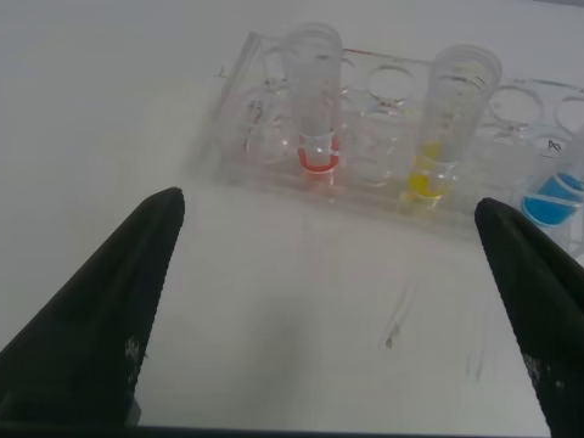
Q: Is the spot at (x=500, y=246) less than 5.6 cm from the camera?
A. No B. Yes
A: A
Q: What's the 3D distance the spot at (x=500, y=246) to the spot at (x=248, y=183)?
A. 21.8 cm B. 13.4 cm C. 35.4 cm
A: A
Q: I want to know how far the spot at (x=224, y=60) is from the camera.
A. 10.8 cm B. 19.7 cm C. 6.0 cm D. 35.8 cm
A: D
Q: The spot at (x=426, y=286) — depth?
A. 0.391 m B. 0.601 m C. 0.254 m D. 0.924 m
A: C
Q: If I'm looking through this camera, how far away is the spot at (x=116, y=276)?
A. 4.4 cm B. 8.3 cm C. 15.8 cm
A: B
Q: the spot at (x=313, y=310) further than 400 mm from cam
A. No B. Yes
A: A
